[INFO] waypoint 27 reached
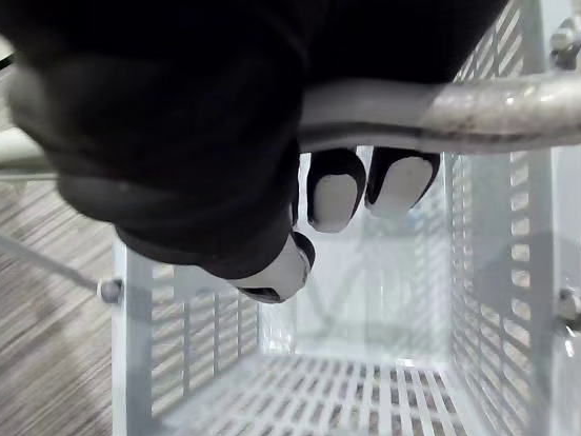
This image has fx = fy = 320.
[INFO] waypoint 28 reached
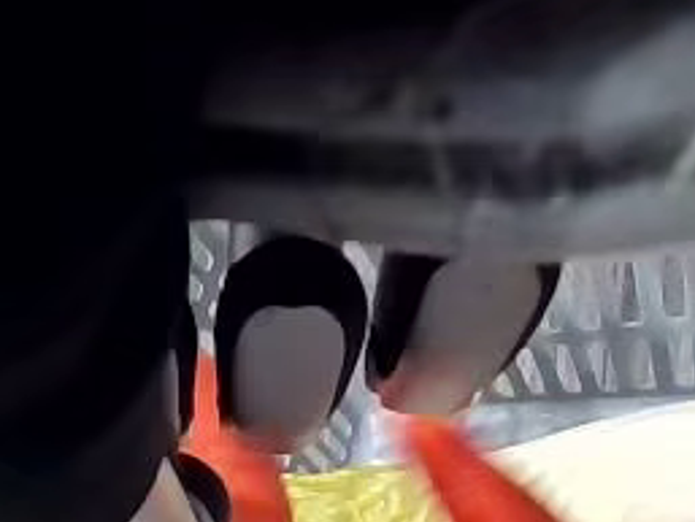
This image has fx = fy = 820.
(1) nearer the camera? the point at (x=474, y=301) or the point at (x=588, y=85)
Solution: point at (x=588, y=85)
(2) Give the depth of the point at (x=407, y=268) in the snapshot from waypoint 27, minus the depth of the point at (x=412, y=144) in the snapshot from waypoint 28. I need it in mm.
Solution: 285
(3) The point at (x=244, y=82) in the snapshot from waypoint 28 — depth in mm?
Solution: 76
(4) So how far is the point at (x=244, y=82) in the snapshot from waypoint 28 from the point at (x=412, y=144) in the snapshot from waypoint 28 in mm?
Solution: 16
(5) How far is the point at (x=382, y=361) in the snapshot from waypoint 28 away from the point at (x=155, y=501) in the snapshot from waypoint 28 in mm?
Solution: 36
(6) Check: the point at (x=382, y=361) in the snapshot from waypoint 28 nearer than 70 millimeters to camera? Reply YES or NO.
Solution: NO
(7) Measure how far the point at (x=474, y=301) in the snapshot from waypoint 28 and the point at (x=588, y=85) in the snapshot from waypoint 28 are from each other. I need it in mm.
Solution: 34
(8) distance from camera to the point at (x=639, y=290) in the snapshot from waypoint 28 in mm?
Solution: 361
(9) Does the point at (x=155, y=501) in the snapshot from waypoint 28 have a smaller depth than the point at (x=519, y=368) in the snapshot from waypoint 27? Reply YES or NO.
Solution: YES
